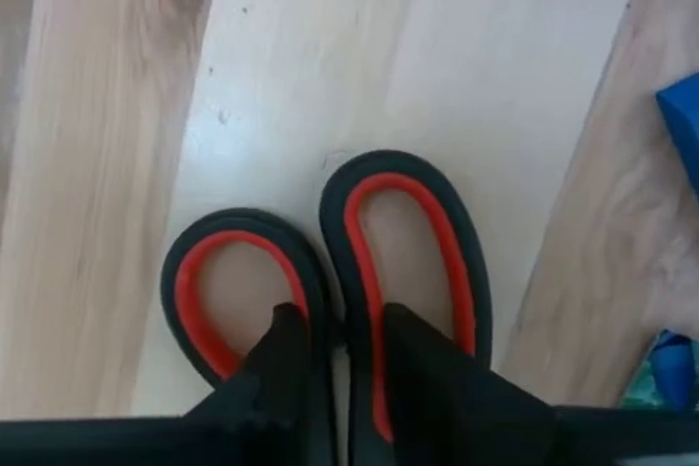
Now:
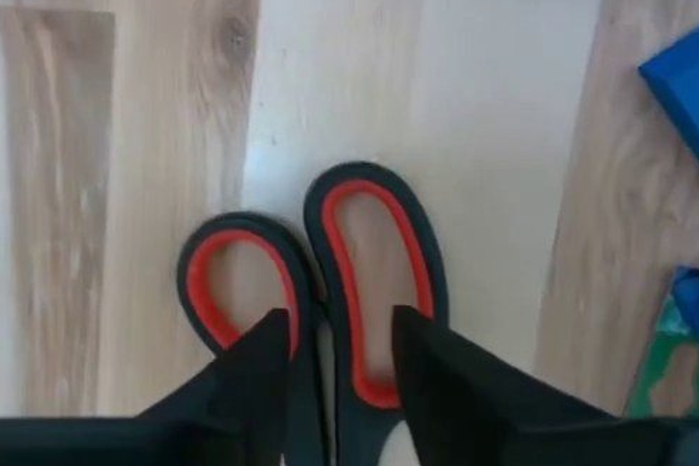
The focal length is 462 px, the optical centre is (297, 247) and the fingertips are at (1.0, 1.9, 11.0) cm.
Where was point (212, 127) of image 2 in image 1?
[149, 92]
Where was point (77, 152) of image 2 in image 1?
out of view
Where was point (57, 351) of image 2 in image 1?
out of view
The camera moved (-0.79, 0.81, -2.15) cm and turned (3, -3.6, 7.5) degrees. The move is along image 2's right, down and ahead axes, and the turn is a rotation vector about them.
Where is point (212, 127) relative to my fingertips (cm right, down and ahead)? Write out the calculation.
Match in image 1: (149, 92)
Lens distortion: small
Corrected for the turn = (149, 92) rotated by (-3, 3.6, -7.5) degrees = (166, 139)
Parallax in x = 166 − 212 = -46 px
Pixels from centre = 166 − 297 = -131 px
Depth = (focal length × move right − pixels from centre × move ahead) / parallax = (462 × (-0.79) − (-131) × (-2.15)) / (-46) = (-364.98 − 281.65) / (-46) = -646.63 / (-46) = 14.1 cm
Right of the camera = (x − centre x) × depth / focal length = (212 − 297) × 14.1 / 462 = -2.6 cm
Down from the camera = (y − centre y) × depth / focal length = (127 − 247) × 14.1 / 462 = -3.7 cm
From the fingertips = (right, down, depth) − fingertips = (-2.6, -3.7, 14.1) − (1.0, 1.9, 11.0) = (-3.6, -5.6, 3.1) cm
Is that point where the fingertips would close? no
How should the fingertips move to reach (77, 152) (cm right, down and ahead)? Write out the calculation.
Match in image 1: out of view, so can't triangulate
Depth ≈ 14.4 cm
Right of the camera = (x − centre x) × depth / focal length = (77 − 297) × 14.4 / 462 = -6.9 cm
Down from the camera = (y − centre y) × depth / focal length = (152 − 247) × 14.4 / 462 = -3.0 cm
From the fingertips = (right, down, depth) − fingertips = (-6.9, -3.0, 14.4) − (1.0, 1.9, 11.0) = (-7.9, -4.9, 3.4) cm
Is that point where the fingertips would close? no
